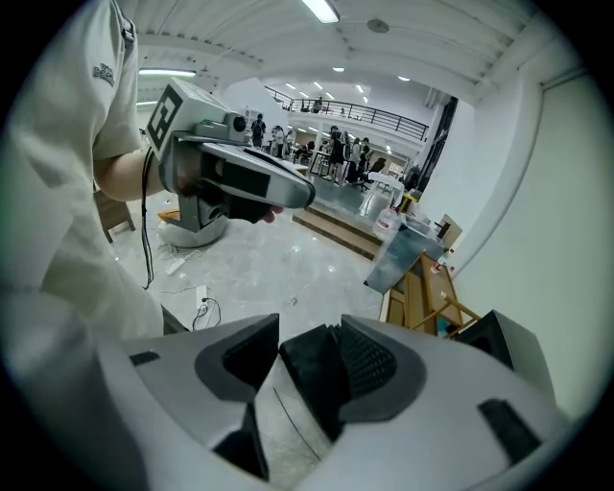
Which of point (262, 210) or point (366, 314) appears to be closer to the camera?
point (262, 210)

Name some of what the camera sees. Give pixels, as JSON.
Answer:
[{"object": "ceiling strip light", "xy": [320, 10]}, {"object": "sleeve", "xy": [119, 123]}]

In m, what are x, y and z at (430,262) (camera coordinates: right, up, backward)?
(1.013, -0.139, -1.035)

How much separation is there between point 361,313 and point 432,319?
65.0 centimetres

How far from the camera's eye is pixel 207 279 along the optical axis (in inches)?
47.61

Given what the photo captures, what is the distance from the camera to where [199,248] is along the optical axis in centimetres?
146.2

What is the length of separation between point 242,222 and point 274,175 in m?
2.20

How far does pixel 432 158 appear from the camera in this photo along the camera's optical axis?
391.7 cm

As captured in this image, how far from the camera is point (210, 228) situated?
144.5 cm

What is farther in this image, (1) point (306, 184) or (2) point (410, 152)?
(2) point (410, 152)

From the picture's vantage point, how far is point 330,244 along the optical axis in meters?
2.17

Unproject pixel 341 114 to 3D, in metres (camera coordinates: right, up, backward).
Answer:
(1.466, 6.531, -5.682)

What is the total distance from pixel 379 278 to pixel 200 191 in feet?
5.51

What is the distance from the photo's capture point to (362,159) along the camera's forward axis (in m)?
4.71

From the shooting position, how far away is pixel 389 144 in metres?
5.33

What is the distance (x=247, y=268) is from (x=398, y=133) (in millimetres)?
7599

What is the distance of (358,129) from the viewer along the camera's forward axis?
5686 millimetres

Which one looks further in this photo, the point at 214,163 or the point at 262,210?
the point at 262,210
